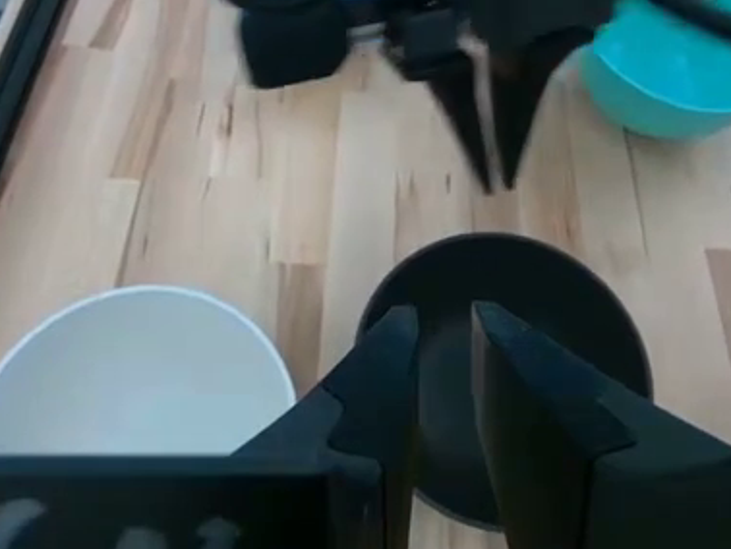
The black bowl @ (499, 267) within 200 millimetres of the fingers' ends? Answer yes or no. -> no
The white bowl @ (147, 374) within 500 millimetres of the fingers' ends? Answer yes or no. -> yes
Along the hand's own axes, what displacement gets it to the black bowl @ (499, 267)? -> right by 55 millimetres; down by 90 millimetres; forward by 230 millimetres
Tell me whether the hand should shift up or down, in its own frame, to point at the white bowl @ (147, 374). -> down
